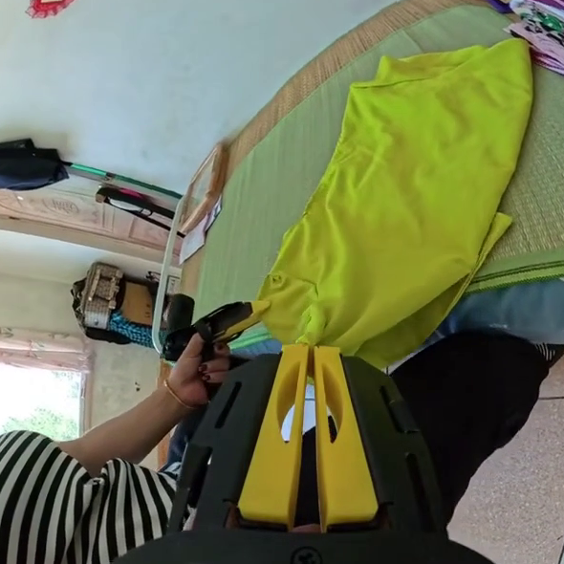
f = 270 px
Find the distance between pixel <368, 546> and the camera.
0.03 m

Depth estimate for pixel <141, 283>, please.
2.59 m

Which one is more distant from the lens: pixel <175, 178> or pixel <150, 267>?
Pixel <150, 267>

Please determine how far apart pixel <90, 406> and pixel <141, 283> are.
1.51 m

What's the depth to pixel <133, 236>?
2.02 m

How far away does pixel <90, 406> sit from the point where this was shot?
2.35 m

